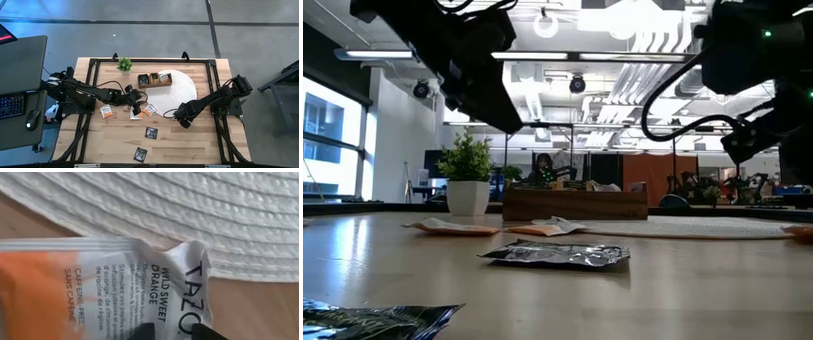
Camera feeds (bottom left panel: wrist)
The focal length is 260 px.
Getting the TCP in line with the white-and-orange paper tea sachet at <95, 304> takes 0.03 meters left and 0.02 meters up.
